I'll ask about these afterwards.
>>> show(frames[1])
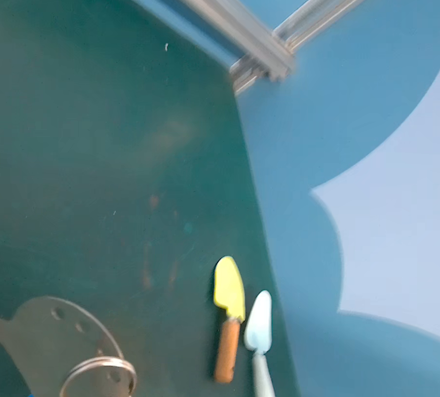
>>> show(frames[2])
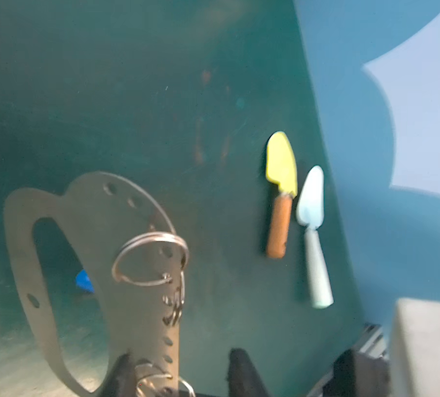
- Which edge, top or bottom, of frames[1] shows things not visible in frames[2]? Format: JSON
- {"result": "top"}
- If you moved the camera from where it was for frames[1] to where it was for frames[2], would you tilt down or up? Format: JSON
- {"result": "down"}
